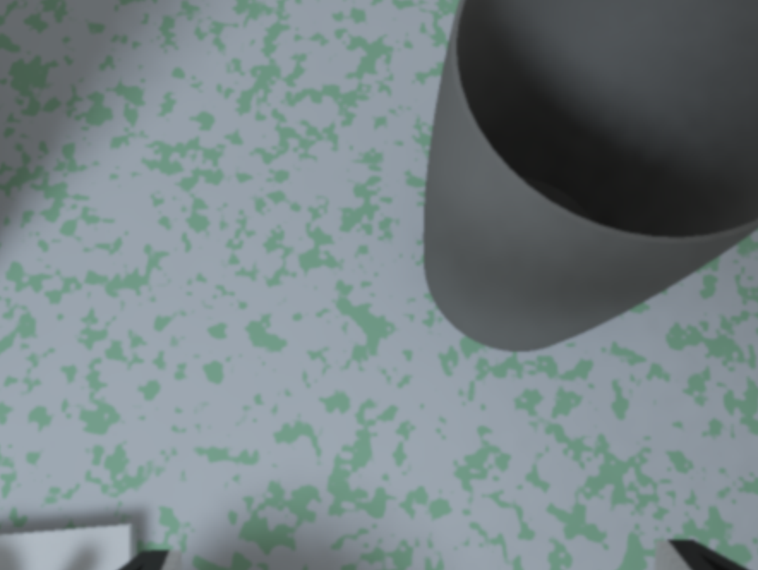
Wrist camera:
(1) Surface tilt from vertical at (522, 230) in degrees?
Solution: 1 degree.
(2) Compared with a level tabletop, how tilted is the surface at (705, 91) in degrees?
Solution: 86 degrees.
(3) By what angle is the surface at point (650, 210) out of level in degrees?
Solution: 84 degrees.
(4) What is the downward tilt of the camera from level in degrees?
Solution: 70 degrees.
